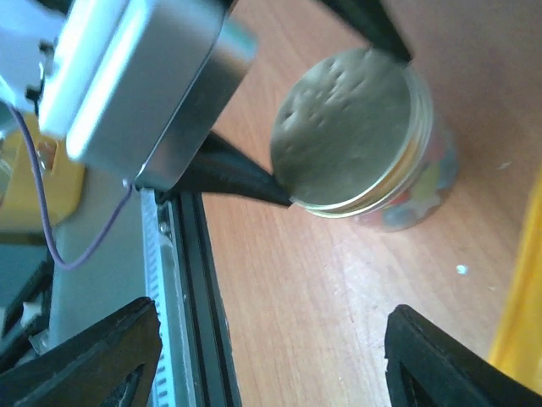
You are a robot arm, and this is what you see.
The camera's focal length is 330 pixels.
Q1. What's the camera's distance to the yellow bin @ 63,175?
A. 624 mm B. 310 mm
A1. A. 624 mm

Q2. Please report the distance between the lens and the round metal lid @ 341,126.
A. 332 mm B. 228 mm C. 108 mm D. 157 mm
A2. D. 157 mm

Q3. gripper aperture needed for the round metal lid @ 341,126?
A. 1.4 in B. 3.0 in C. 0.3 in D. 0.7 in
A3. B. 3.0 in

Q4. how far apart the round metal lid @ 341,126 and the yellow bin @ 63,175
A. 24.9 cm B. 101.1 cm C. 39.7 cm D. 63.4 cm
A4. D. 63.4 cm

